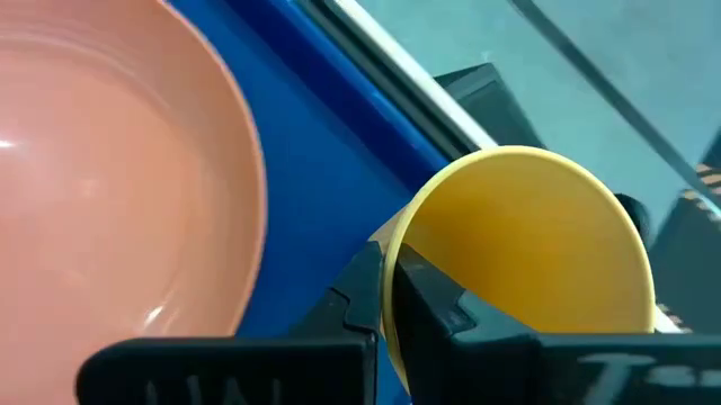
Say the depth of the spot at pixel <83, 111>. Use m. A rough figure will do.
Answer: About 0.20 metres
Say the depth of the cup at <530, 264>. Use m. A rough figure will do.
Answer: About 0.14 metres
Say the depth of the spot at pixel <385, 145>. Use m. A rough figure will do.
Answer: About 0.24 metres
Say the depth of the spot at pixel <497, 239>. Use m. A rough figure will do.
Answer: About 0.15 metres
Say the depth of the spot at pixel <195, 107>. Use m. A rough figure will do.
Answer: About 0.20 metres
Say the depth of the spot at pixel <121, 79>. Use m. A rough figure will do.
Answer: About 0.20 metres
